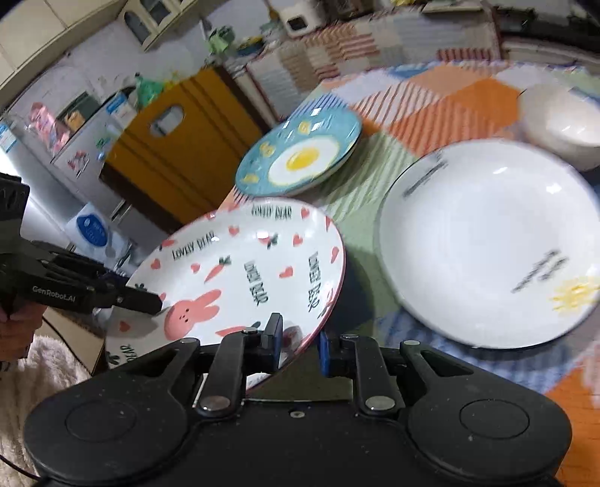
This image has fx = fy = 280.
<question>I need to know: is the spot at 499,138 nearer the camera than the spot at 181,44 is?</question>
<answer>Yes</answer>
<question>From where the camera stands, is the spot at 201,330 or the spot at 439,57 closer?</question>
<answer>spot at 201,330</answer>
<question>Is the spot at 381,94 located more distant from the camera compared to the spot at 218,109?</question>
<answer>No</answer>
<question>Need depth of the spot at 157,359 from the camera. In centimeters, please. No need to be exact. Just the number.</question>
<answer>8</answer>
